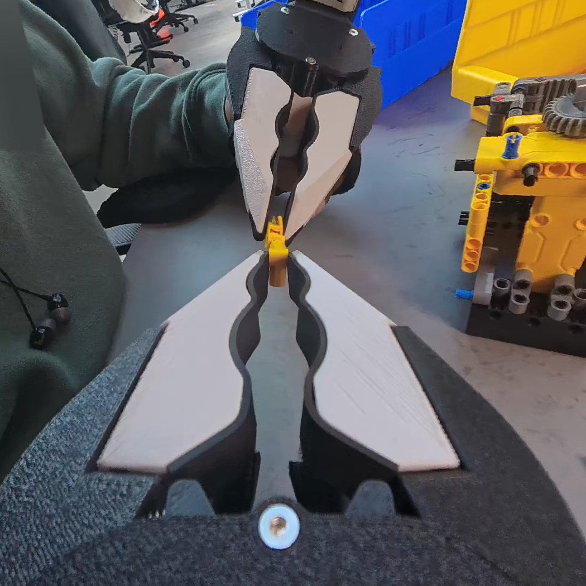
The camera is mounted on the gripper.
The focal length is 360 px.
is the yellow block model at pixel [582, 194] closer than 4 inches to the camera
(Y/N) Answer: N
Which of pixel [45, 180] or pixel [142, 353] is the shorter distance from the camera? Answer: Pixel [142, 353]
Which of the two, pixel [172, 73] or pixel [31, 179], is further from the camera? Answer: Pixel [172, 73]
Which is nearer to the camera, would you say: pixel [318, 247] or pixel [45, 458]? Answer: Pixel [45, 458]
